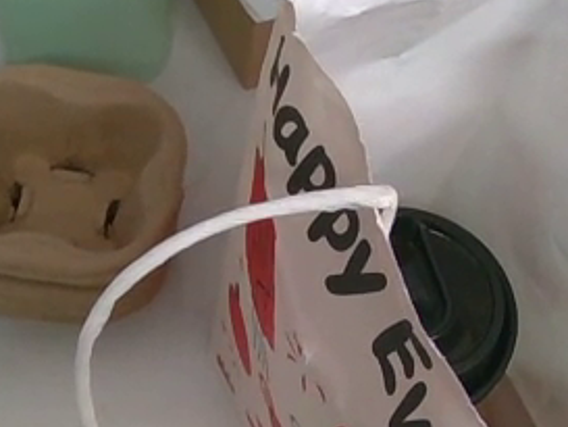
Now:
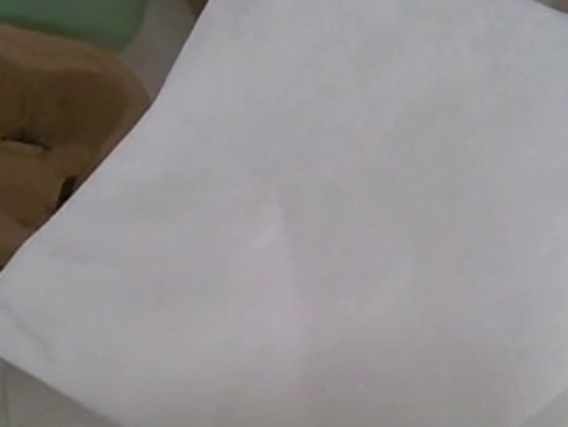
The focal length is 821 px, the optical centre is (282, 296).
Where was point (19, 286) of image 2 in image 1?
moved
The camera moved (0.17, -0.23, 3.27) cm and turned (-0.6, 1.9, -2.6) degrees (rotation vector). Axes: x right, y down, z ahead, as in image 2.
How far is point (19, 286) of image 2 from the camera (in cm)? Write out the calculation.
Match in image 1: it moved, so can't triangulate
Estimated depth: about 12.2 cm
